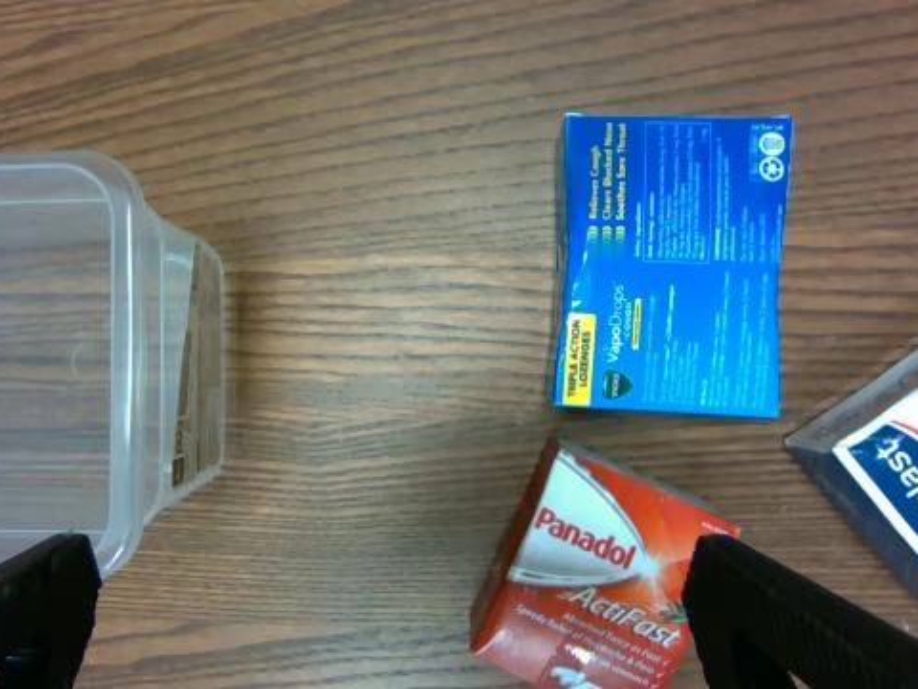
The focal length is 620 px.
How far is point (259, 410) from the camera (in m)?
0.283
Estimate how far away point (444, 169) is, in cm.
27.3
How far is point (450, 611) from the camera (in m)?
0.268
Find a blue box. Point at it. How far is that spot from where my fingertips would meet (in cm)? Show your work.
Where the fingertips would meet: pixel (381, 569), depth ≈ 9.5 cm
Blue box: pixel (676, 180), depth ≈ 23.0 cm
Forward = object depth − fingertip depth = 23.0 − 9.5 = 13.5 cm
Right of the fingertips ≈ 10.9 cm
Down from the fingertips ≈ -9.5 cm
Total distance = √(forward² + right² + down²) = √(13.5² + 10.9² + (-9.5)²) = 19.8 cm
